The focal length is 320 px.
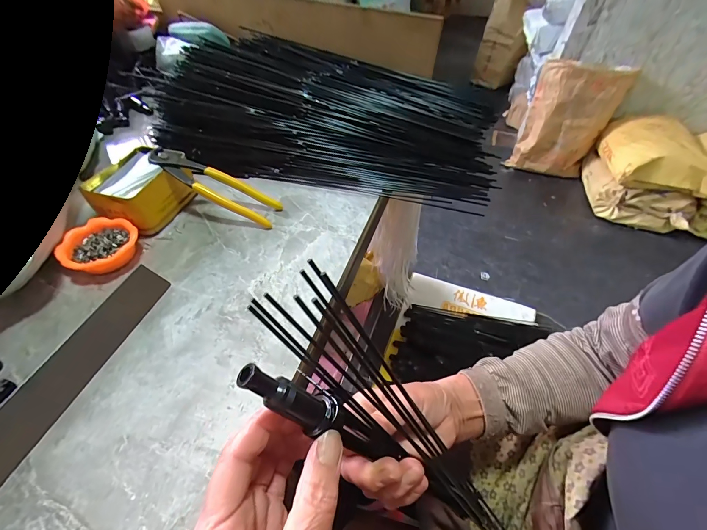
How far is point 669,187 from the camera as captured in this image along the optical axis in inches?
60.55

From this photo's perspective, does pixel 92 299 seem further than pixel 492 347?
No

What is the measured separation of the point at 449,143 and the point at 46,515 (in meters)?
0.61

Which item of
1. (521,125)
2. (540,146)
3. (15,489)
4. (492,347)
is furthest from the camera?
(521,125)

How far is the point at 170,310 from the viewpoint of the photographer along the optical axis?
0.34 m

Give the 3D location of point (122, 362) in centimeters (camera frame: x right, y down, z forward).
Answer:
(-21.2, 9.0, 29.6)

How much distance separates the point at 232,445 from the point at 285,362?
0.402 feet

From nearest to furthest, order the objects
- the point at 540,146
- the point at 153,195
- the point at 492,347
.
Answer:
the point at 153,195, the point at 492,347, the point at 540,146

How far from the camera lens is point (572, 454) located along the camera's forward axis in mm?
310

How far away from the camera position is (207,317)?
331 mm

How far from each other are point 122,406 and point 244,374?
180 mm

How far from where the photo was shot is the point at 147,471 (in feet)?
0.79

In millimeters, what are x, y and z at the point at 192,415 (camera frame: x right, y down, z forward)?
(-134, 125, 268)

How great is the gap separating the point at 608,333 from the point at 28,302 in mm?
589

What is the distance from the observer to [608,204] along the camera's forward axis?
1.62m

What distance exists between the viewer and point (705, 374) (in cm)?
17.9

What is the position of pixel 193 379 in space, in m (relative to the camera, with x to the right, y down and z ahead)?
(-0.143, 0.102, 0.288)

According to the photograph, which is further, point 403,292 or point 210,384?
point 403,292

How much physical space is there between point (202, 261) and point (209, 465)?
22.1 centimetres

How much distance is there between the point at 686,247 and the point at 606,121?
750 mm

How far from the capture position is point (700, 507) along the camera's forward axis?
0.18 metres

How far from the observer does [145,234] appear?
40.4 cm

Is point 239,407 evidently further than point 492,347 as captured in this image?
No
